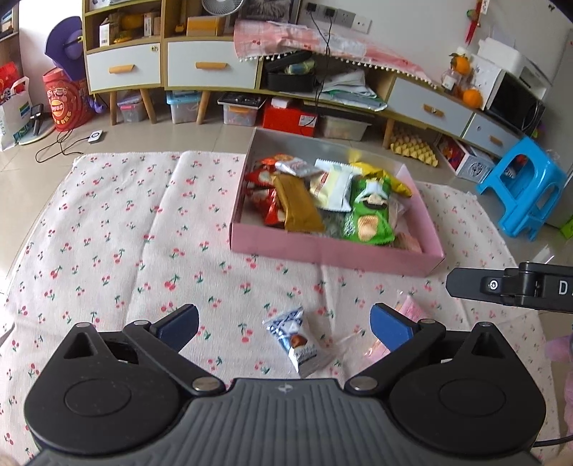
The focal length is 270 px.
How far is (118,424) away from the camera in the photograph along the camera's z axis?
39 mm

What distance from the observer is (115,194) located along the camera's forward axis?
30.6 centimetres

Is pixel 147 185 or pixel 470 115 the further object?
pixel 470 115

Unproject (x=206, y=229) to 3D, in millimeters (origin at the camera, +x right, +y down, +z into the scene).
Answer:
(-88, -16, 294)

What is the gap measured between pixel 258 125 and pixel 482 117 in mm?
1109

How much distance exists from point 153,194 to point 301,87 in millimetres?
834

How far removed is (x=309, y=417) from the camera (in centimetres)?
4.9

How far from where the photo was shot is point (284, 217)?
28.0cm

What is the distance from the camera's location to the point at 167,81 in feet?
2.761

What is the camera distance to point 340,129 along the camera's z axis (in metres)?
1.100

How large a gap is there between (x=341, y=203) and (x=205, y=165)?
205 millimetres

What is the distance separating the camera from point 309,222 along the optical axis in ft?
0.860

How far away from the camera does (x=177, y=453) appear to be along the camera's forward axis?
35 millimetres

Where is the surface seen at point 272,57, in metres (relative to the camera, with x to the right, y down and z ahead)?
(-0.043, -0.689, 0.815)

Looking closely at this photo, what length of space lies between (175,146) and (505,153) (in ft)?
5.201

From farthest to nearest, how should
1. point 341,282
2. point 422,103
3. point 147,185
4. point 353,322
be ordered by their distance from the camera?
point 422,103 > point 147,185 > point 341,282 > point 353,322

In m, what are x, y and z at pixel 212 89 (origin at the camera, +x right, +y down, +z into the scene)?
(-0.283, -0.611, 0.900)

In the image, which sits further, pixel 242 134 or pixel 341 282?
pixel 242 134

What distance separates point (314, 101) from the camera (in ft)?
3.157

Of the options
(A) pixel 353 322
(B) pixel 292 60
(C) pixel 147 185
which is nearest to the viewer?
(A) pixel 353 322

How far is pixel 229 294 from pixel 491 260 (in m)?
0.422

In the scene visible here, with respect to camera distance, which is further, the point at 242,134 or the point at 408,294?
the point at 242,134

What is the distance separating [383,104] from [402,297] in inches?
37.53
